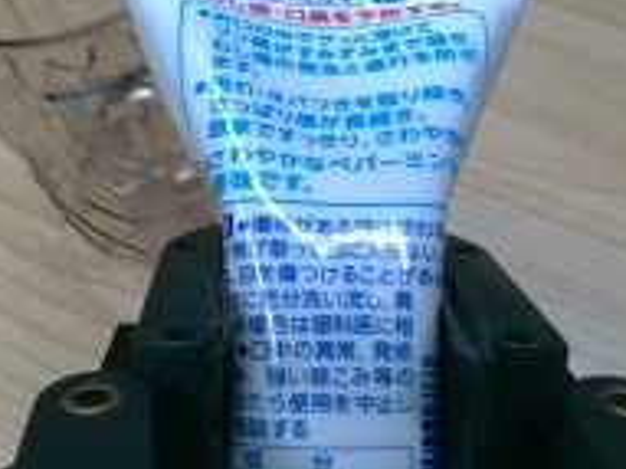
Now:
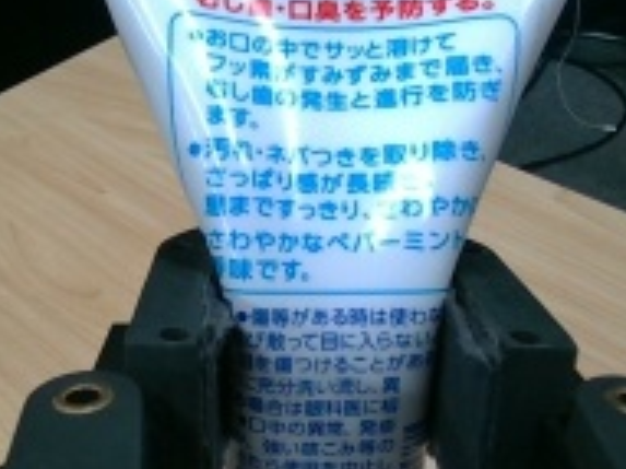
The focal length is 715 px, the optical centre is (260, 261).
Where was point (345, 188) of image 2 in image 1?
moved
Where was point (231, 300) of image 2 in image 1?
moved
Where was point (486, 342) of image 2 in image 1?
on the gripper
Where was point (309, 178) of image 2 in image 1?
moved
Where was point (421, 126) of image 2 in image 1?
moved
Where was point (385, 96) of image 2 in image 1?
moved
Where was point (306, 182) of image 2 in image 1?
moved
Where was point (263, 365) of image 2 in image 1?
moved
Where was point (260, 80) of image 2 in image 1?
moved
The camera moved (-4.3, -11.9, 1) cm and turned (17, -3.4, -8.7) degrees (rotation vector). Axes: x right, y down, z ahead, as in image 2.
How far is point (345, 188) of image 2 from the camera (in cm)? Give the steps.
Same point in image 1: it moved, so can't triangulate
Depth by eye ≈ 8.2 cm
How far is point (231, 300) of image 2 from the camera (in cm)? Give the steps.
Same point in image 1: it moved, so can't triangulate
Depth by eye ≈ 8.7 cm
